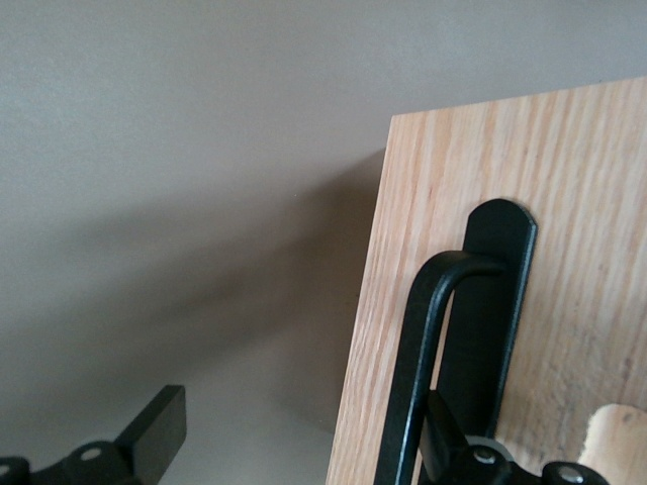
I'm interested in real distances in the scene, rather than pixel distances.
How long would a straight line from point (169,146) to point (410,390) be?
267 mm
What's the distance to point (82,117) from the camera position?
280 mm
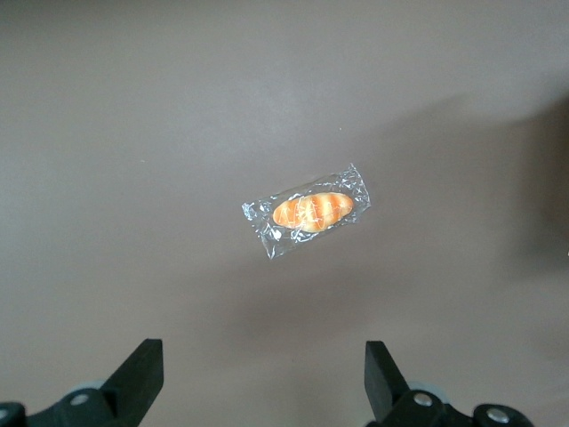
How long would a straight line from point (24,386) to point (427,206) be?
803 mm
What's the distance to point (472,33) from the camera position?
552 mm
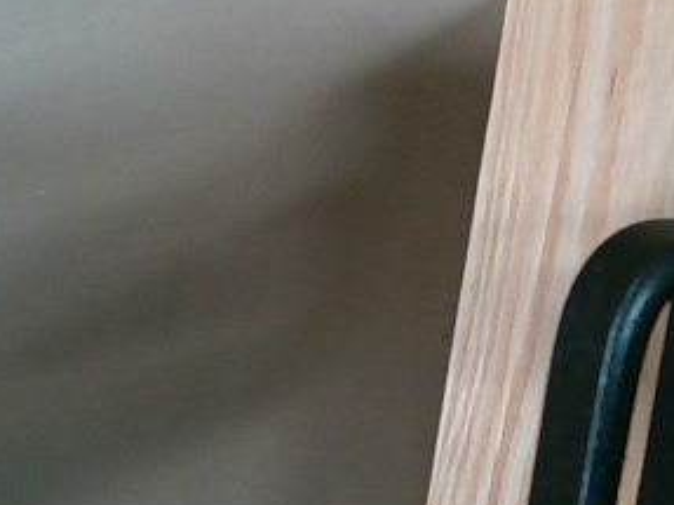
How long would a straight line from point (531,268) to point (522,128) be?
33 mm
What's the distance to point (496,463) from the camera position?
198 mm
